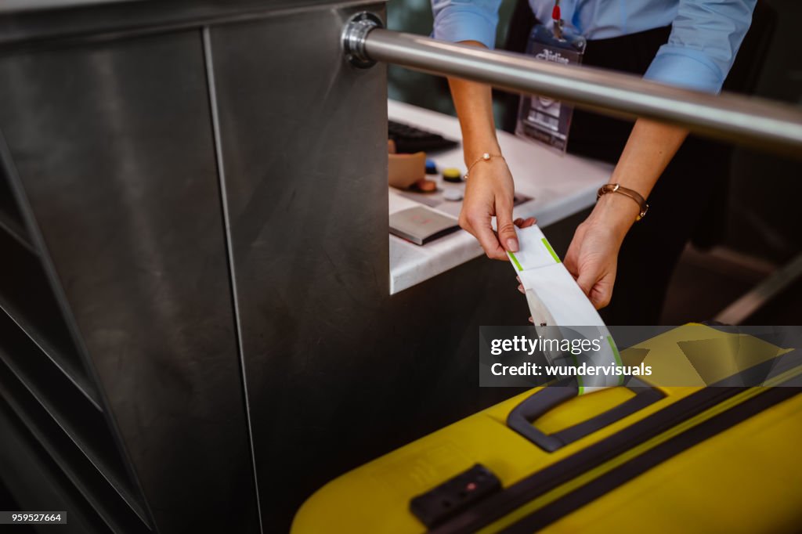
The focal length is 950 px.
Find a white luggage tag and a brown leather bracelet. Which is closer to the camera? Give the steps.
White luggage tag: at (562, 309), depth ~ 95.8 cm
Brown leather bracelet: at (626, 193), depth ~ 115.2 cm
Compare the depths: 95.8 < 115.2
Answer: white luggage tag
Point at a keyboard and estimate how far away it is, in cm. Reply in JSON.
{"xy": [416, 138], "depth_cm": 146.5}
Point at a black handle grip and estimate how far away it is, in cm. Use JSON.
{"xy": [580, 429], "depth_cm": 101.3}
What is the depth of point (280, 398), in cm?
106.3
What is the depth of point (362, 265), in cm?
107.9
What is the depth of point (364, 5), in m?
0.96
